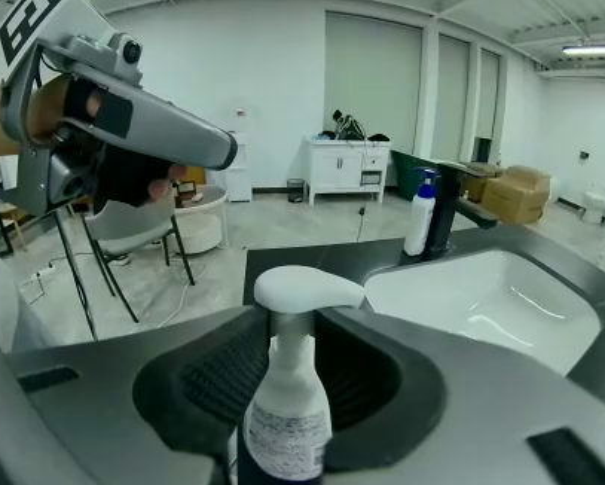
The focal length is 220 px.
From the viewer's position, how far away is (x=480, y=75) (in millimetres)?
2590

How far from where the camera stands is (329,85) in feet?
8.36

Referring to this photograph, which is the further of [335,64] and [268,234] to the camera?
[335,64]

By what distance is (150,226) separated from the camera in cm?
101.9

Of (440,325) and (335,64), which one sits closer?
(440,325)

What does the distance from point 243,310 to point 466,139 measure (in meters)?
4.63

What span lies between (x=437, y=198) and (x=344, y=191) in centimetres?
259.4

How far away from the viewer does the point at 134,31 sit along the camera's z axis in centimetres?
165.0

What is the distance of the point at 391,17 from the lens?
2065mm

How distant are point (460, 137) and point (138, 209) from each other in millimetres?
4598

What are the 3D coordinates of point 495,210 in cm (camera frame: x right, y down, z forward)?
(255.3, -30.0, 246.2)

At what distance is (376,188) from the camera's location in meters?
2.96

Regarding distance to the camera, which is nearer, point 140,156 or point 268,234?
point 140,156

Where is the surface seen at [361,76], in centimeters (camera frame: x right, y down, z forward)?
(87.6, -226.8, 254.4)

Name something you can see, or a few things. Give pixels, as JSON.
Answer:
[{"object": "spray bottle", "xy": [289, 420]}]

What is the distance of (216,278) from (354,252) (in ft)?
4.26

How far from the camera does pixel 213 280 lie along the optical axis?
59.72 inches

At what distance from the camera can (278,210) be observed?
8.552 feet
